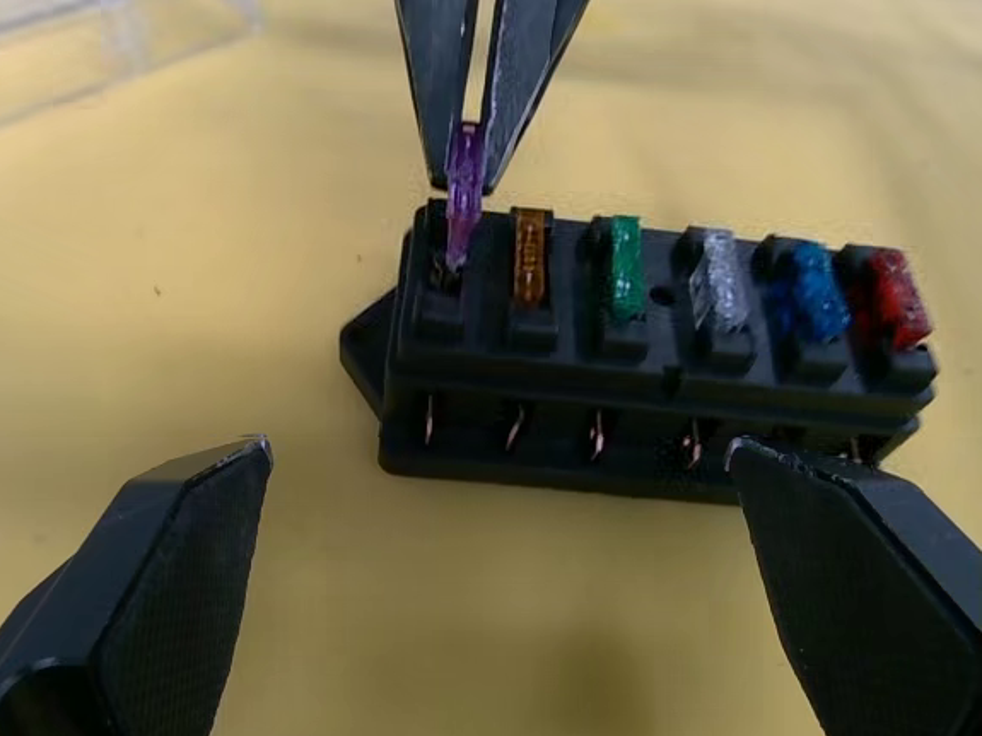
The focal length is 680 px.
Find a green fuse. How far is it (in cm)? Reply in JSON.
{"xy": [624, 289], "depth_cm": 11.0}
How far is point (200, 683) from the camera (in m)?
0.07
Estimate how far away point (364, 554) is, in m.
0.12
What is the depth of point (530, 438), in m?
0.12
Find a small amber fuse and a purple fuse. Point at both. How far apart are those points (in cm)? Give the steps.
Small amber fuse: pixel (528, 294), depth ~ 10.9 cm
Purple fuse: pixel (467, 144), depth ~ 10.1 cm
Difference in the image plane ~ 2.4 cm
Depth difference = 10.9 - 10.1 = 0.8 cm
Distance = sqrt(difference in the image plane**2 + depth difference**2) = sqrt(2.4**2 + 0.8**2) = 2.5 cm
